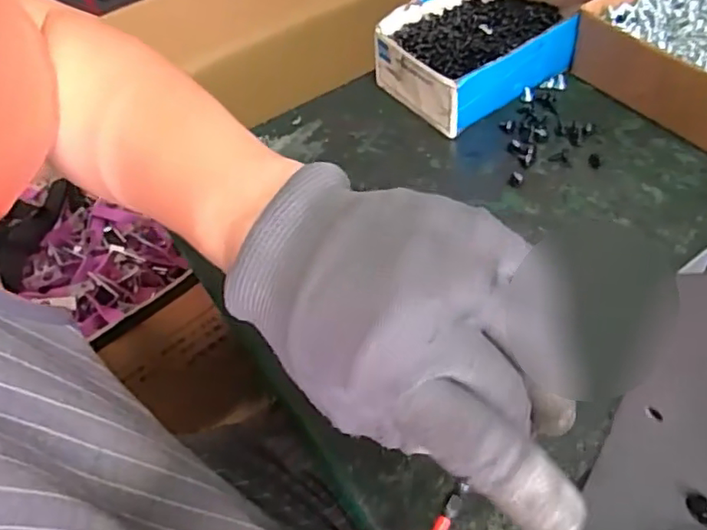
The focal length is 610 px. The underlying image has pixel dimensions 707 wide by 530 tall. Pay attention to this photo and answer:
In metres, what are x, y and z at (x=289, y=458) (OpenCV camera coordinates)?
(-0.046, 0.140, 0.446)

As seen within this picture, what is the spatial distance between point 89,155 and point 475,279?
0.632 ft

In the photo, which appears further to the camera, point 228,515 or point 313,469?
point 313,469

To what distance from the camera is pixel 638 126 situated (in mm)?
444

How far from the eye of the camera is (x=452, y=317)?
0.18 metres

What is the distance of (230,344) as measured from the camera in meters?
0.62

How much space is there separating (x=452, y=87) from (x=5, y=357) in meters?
0.32

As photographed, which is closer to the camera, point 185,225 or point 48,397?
point 48,397

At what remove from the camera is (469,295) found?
186mm

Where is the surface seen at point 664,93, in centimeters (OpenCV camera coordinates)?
(21.9, -12.0, 41.8)

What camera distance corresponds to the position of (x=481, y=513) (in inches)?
11.18

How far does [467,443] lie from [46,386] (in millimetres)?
158

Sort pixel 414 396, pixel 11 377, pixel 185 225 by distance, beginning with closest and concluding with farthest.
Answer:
pixel 414 396
pixel 11 377
pixel 185 225

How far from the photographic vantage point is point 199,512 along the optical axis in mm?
289

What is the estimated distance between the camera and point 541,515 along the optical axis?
6.98 inches

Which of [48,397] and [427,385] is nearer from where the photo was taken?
[427,385]

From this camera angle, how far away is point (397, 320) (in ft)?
0.59

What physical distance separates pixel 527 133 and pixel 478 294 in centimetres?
29.6

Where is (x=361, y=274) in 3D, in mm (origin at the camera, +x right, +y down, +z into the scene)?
(3, 3, 193)

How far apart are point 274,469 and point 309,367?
26.0cm

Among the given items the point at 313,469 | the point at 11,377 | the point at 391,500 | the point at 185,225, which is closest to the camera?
the point at 11,377

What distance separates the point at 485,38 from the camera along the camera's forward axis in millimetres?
486

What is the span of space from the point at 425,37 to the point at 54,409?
1.273 feet
